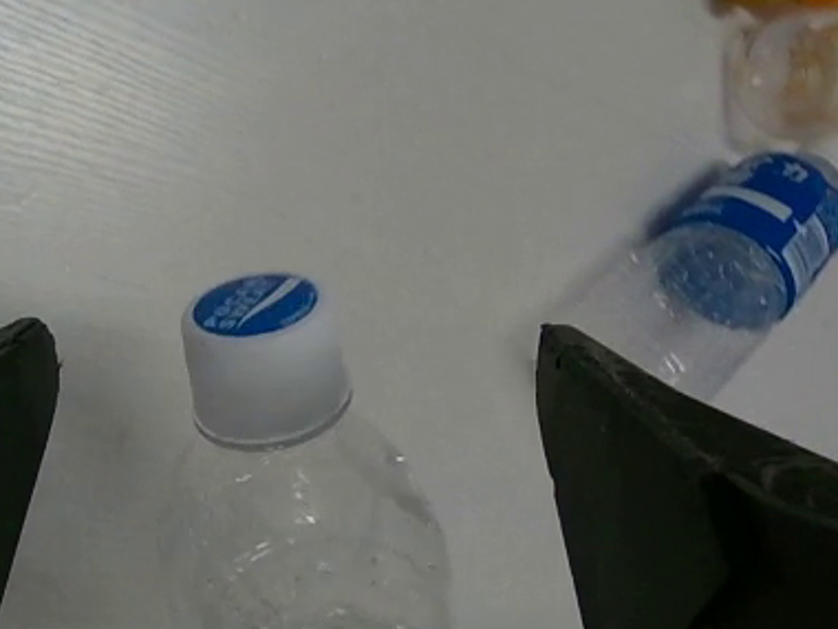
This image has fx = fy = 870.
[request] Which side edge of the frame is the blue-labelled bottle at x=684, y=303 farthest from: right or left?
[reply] left
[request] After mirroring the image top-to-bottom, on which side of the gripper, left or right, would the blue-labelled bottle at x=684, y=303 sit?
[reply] right
